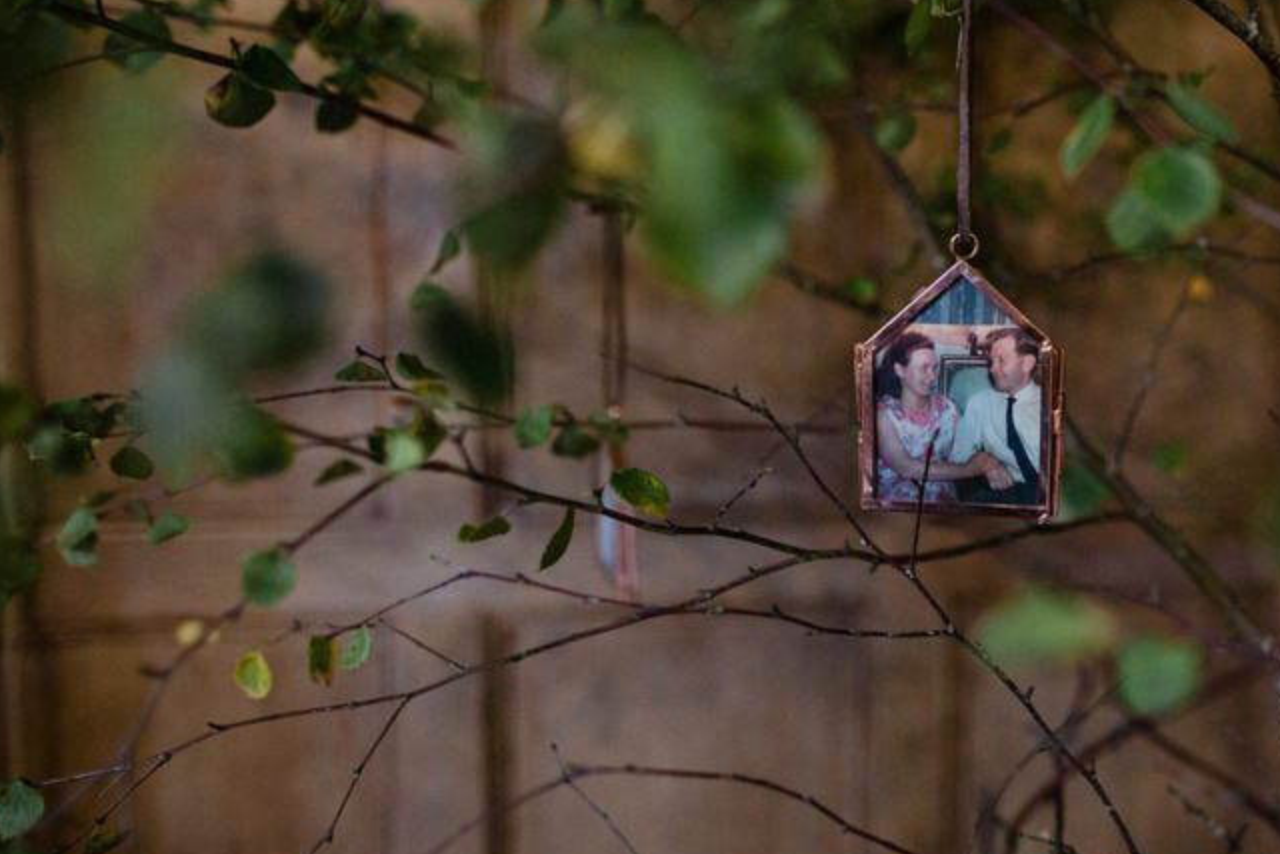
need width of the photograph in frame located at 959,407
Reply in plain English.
Best guess: 0.054 metres.
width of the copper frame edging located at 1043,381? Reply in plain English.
Best guess: 0.061 metres.
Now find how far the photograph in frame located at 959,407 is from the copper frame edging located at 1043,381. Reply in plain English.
Around 0.023 metres.
